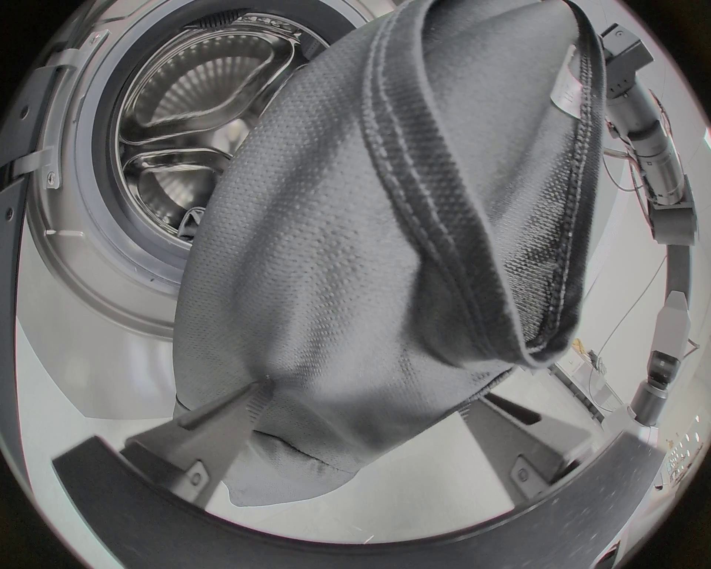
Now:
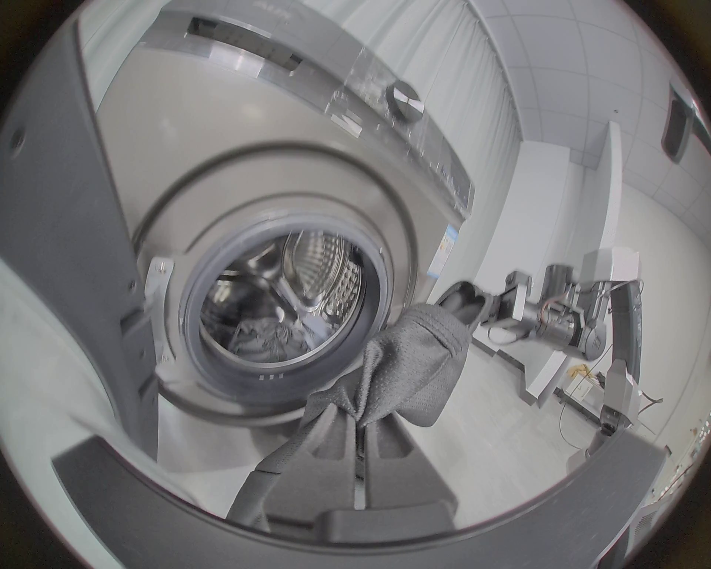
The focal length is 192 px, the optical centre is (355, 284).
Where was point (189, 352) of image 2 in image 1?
moved
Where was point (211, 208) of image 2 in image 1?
out of view
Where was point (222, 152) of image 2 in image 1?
out of view
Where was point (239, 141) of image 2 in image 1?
out of view
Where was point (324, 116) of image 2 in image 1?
out of view
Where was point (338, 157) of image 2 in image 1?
out of view
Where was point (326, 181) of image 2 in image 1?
out of view
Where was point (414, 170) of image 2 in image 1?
out of view
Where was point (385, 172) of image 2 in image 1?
out of view
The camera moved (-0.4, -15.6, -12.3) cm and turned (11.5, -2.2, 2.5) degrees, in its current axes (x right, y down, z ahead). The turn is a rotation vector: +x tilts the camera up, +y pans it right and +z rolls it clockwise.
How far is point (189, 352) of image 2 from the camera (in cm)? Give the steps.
In image 1: it moved, so can't triangulate
Depth by eye ≈ 17.8 cm
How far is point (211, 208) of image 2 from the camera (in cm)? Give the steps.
In image 1: out of view, so can't triangulate
Depth by eye ≈ 14.7 cm
